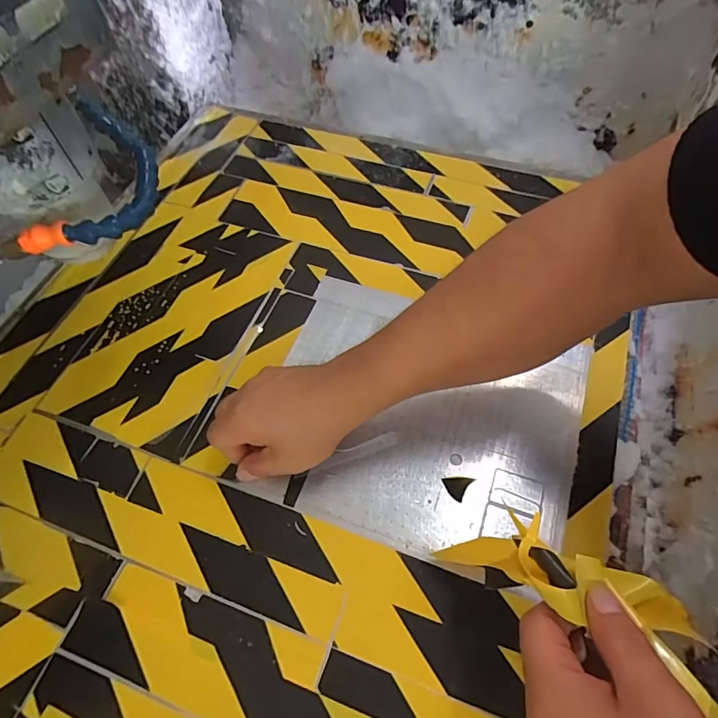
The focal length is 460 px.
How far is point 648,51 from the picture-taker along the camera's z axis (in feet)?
2.009

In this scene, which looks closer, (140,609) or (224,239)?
(140,609)

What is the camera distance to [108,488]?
392mm

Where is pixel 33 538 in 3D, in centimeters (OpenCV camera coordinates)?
(-26.1, 14.4, 37.3)

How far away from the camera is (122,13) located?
63.7cm

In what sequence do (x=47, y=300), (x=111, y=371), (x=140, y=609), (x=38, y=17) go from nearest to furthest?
(x=38, y=17) < (x=140, y=609) < (x=111, y=371) < (x=47, y=300)

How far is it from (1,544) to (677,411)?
2.448ft

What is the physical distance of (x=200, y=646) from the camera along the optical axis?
0.329 metres

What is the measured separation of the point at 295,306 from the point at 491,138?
45.2 cm

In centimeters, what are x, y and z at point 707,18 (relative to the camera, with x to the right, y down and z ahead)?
(41.9, -41.0, 55.7)

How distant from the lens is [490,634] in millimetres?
324

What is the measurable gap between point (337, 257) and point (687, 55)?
530 millimetres

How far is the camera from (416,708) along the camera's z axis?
0.302 m

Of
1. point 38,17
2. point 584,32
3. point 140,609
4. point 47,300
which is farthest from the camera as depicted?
point 584,32

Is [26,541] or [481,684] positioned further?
[26,541]

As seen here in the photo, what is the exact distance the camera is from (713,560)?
45.9 centimetres

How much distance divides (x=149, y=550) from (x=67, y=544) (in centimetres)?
6.8

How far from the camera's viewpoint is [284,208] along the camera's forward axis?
1.826 feet

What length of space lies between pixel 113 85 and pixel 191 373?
1.878ft

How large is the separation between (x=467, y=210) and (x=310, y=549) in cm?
40.6

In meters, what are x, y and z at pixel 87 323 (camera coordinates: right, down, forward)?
(-0.281, -0.037, 0.484)

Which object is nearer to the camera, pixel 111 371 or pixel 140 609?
pixel 140 609

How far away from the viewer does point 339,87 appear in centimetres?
79.9
